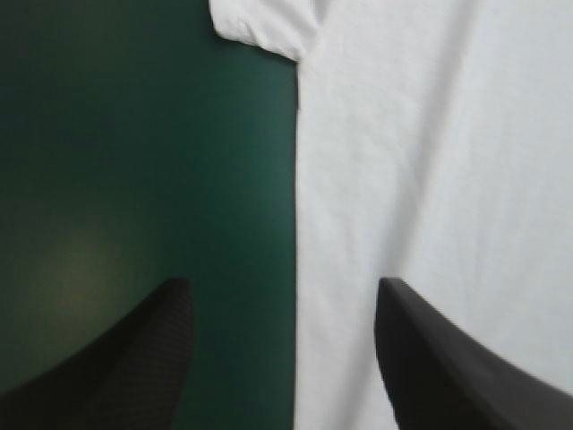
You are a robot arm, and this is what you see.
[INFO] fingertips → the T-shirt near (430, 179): 0.193 m
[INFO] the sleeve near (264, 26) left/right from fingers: 0.012 m to the left
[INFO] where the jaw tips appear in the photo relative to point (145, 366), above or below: above
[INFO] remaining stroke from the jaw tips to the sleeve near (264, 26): 0.225 m
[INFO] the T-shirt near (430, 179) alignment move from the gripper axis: 0.094 m to the right, 0.021 m down
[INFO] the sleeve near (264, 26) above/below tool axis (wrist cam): 0.071 m up
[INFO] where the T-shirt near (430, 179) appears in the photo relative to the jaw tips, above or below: above
